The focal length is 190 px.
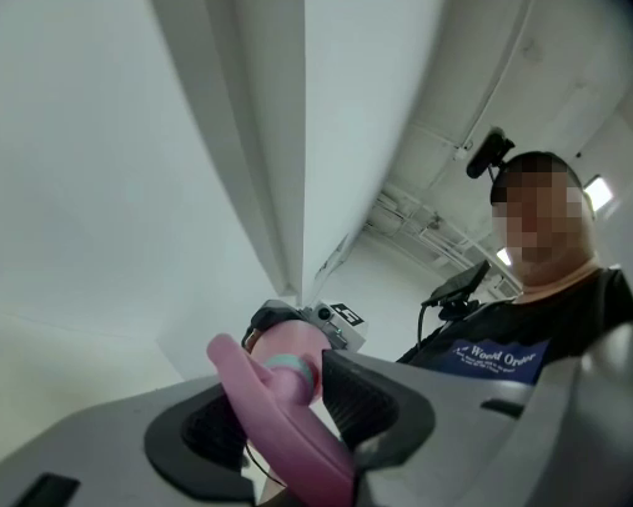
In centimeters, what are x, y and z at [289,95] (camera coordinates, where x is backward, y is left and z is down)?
(-29.5, 4.1, -29.8)

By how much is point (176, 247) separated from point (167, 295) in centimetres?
16.9

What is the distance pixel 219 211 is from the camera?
47.2 centimetres

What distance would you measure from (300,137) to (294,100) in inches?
3.16

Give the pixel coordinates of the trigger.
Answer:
(301, 457)

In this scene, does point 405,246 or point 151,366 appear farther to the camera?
point 405,246

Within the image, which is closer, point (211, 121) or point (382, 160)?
point (211, 121)

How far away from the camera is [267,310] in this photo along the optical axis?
16.2 cm

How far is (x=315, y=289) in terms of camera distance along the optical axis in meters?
2.151

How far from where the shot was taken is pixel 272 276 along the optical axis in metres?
1.185

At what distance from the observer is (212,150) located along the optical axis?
1.142ft

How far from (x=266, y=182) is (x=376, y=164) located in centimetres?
83.0

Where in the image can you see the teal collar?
[294, 364]

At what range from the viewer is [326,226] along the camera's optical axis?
953mm

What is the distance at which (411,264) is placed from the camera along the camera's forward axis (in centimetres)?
270.4

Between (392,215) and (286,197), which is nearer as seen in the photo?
(286,197)

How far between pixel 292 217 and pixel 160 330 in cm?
61.6

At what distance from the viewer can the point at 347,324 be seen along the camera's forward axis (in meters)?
0.241

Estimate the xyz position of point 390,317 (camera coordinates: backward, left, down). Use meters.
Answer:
(-2.365, -0.978, 0.828)
